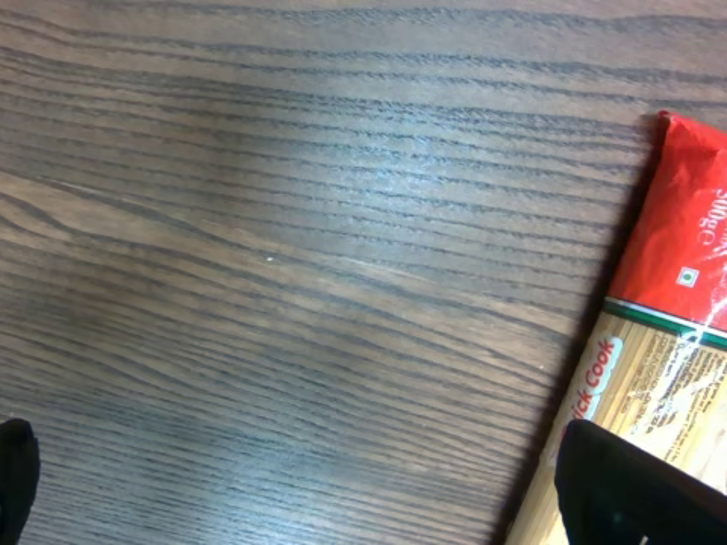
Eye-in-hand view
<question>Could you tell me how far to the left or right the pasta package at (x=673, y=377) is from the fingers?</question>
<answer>Right 0.130 m</answer>
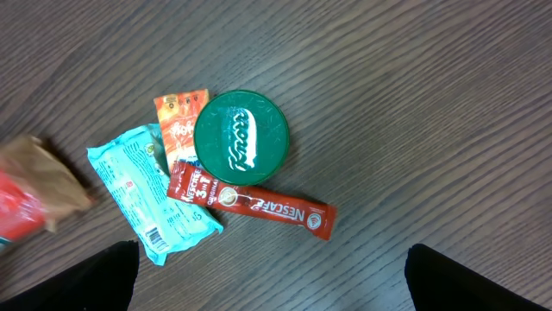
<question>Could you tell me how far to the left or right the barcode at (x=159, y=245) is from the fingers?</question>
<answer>Left 0.109 m</answer>
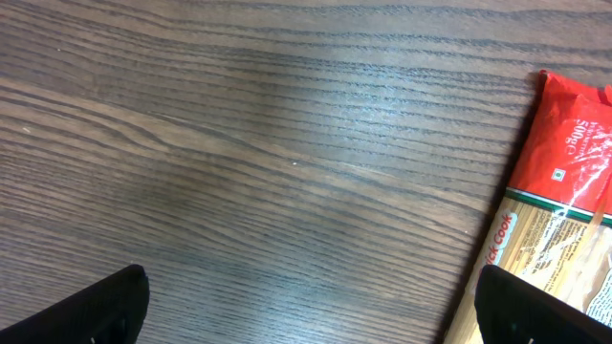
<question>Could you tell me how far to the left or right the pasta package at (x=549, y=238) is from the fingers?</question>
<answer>Right 0.131 m</answer>
